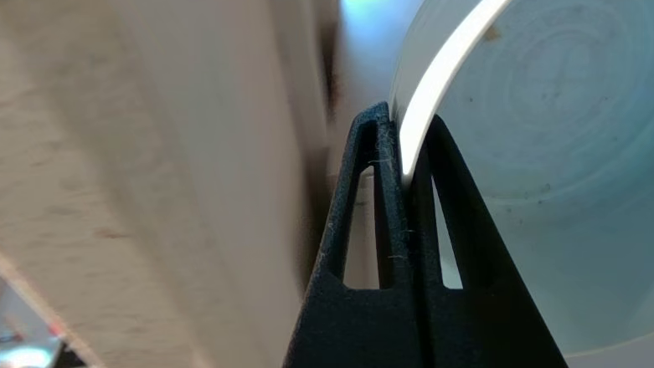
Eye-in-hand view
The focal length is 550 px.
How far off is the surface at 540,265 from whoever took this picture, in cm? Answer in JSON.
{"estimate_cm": 18.5}

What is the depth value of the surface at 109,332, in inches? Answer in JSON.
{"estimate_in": 6.1}

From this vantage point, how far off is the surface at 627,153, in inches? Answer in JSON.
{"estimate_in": 7.1}

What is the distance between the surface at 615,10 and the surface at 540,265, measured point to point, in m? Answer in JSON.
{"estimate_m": 0.086}

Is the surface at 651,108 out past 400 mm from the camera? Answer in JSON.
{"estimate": false}

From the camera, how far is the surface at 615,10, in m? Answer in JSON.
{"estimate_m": 0.147}

